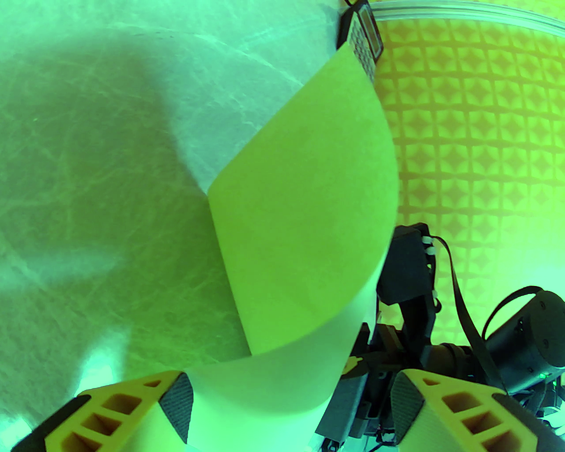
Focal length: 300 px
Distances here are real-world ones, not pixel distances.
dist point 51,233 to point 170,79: 9.0 cm
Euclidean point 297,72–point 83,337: 25.9 cm
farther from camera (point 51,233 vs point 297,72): Point 297,72
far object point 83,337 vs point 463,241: Point 463,241
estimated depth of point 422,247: 16.6 cm
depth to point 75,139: 8.3 cm
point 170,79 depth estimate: 12.1 cm
